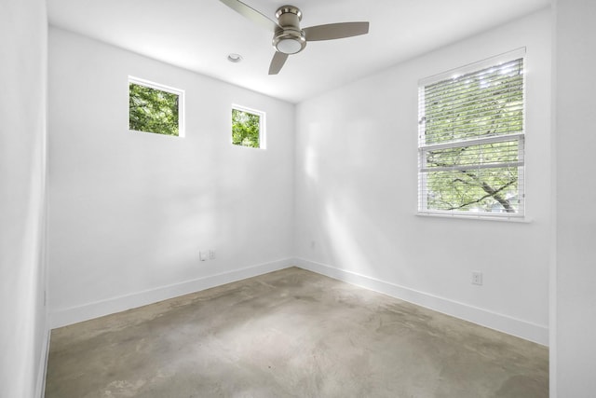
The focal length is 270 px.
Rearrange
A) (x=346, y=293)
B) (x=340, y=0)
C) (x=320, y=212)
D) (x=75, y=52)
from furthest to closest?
(x=320, y=212), (x=346, y=293), (x=75, y=52), (x=340, y=0)

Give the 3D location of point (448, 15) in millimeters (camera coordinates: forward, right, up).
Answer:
(2262, 1278, 1559)

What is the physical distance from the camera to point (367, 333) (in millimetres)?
2359

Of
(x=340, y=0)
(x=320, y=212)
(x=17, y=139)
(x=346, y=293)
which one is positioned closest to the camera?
(x=17, y=139)

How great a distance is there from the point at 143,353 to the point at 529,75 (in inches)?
152

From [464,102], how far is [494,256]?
4.98 ft

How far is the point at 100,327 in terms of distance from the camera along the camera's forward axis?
2434 millimetres

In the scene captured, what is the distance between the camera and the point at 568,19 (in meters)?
1.26

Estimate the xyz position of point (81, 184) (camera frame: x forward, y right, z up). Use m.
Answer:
(2.55, -2.08, 0.14)

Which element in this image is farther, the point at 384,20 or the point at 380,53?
the point at 380,53

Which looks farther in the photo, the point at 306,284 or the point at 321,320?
the point at 306,284

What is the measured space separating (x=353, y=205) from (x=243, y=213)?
1565mm

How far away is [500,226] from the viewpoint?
7.93ft

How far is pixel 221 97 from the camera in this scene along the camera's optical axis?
357 centimetres

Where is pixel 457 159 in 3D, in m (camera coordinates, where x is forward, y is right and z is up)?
(2.71, 1.62, 0.40)

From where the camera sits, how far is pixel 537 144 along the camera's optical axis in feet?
7.29

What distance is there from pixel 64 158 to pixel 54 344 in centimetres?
159

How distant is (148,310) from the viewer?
9.16ft

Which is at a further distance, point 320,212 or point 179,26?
point 320,212

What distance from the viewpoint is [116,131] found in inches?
108

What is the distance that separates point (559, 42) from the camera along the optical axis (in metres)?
1.28

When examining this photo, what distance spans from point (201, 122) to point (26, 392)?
2.90 meters

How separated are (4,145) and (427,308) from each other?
334 centimetres
